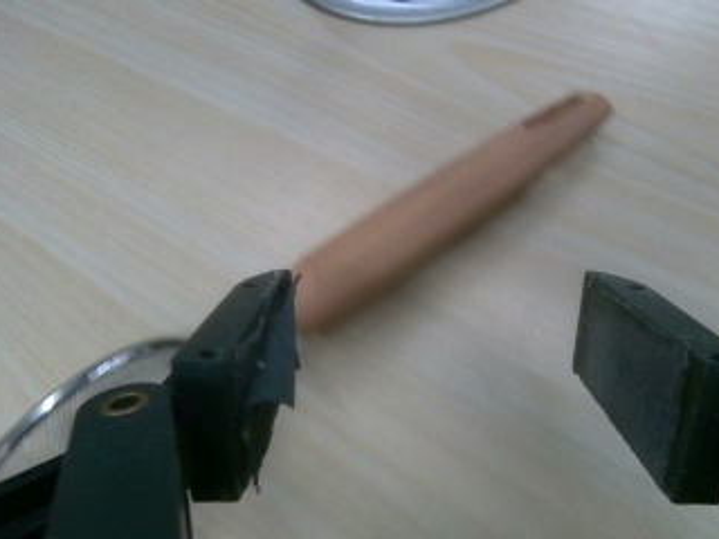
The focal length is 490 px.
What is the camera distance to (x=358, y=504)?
0.436ft

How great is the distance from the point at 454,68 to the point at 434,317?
10.0 cm

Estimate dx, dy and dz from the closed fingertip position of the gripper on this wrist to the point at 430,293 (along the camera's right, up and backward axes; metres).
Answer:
(0.006, -0.001, -0.041)

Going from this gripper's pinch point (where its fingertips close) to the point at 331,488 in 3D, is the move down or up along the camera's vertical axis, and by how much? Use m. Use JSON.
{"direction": "down", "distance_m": 0.054}

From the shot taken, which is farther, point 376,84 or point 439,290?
point 376,84

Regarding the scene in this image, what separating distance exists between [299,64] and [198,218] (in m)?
0.077

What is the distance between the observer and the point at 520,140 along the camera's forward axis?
15.4cm

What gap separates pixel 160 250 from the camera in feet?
0.589

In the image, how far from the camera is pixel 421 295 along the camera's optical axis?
0.153m

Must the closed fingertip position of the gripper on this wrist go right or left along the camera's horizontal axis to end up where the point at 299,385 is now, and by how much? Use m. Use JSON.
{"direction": "left", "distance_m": 0.034}

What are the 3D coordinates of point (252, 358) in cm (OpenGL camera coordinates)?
(-1.6, -1.3, -7.5)

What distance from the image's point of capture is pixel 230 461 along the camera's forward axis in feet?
0.225

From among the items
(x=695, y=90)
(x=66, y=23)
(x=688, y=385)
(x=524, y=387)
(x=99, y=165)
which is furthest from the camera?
(x=66, y=23)

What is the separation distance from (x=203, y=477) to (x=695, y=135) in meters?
0.175

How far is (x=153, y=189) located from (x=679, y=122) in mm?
191

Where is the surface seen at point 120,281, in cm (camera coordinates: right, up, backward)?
(-8.4, -0.4, -17.8)

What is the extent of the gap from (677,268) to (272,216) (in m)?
0.132

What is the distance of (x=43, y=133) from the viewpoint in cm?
21.6

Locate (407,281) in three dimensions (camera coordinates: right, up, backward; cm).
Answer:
(1.6, -0.4, -15.5)

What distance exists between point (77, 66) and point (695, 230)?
26.0cm

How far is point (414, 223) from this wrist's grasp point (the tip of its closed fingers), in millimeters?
42

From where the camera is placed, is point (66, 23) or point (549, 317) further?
point (66, 23)

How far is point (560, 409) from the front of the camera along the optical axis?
0.131 m

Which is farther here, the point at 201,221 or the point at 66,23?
the point at 66,23

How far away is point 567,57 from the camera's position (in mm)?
178

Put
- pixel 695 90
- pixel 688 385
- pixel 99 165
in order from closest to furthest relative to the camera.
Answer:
pixel 688 385, pixel 695 90, pixel 99 165

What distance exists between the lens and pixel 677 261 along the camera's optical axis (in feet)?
0.460
